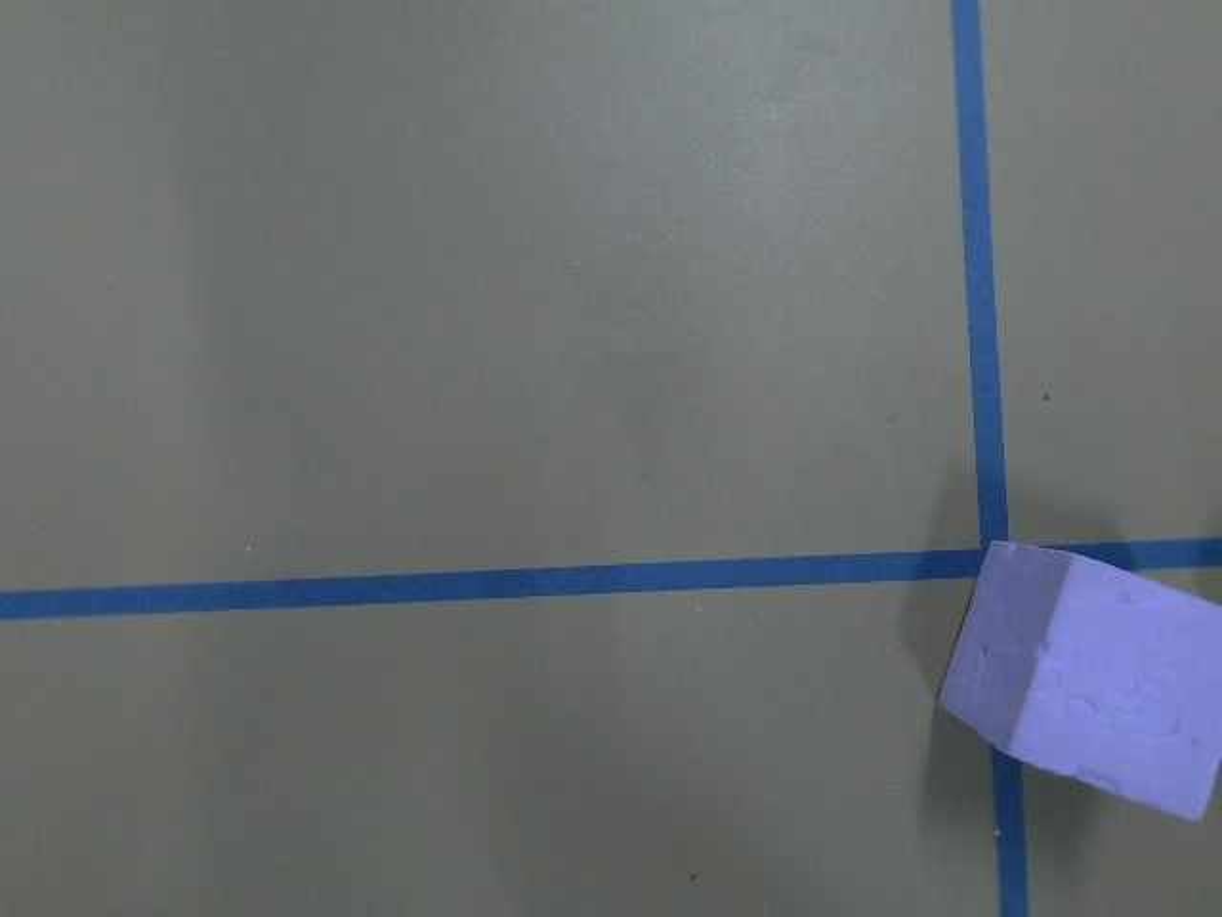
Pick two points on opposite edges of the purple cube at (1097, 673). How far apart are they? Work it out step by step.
True span ≈ 6.0 cm
Endpoints: (1064, 775), (1131, 574)
Span in the image = sqrt((1131 - 1064)^2 + (775 - 574)^2) = 212 px
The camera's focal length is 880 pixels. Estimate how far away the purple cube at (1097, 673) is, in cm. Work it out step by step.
Depth = focal length * true span / span in the image = 880 * 6.0 / 212 = 24.9 cm
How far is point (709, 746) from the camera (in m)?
0.31
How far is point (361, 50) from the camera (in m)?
0.32
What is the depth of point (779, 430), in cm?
31.1
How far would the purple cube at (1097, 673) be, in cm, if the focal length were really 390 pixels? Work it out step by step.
Depth = focal length * true span / span in the image = 390 * 6.0 / 212 = 11.0 cm
